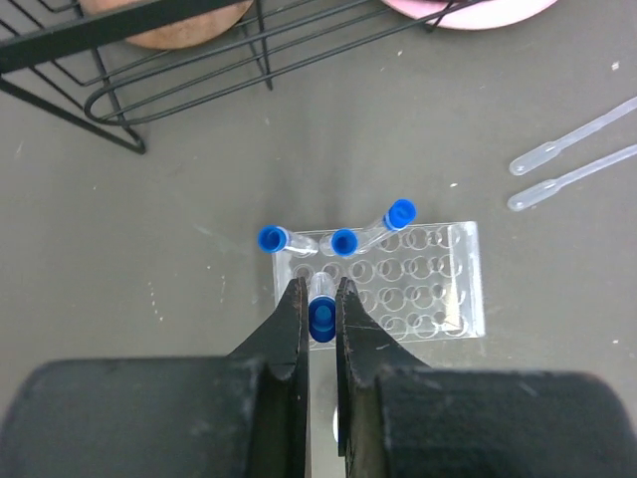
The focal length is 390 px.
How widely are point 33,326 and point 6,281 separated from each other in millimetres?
36

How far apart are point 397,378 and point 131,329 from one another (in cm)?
27.5

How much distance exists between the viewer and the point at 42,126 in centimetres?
27.3

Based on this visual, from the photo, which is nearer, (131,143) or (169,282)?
(131,143)

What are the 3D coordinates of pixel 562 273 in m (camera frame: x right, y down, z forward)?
(0.179, 0.025, 0.288)

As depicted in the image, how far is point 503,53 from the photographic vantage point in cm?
29.4

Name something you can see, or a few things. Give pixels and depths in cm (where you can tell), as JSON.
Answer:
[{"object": "blue cap", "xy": [321, 319], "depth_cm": 12.6}, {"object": "clear flat tube rack", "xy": [428, 289]}]

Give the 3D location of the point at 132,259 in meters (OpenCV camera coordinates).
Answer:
(-0.135, 0.014, 0.273)

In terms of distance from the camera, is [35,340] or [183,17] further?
[35,340]

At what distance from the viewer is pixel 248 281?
0.276 metres

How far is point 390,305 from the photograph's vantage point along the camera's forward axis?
0.278 metres

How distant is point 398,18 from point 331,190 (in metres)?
0.139

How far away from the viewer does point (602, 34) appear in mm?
298

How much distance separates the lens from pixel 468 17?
25.4 centimetres

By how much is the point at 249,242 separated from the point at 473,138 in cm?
18.2

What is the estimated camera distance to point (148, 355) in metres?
0.271

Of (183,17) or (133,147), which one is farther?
(133,147)

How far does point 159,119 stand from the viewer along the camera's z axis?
278 mm
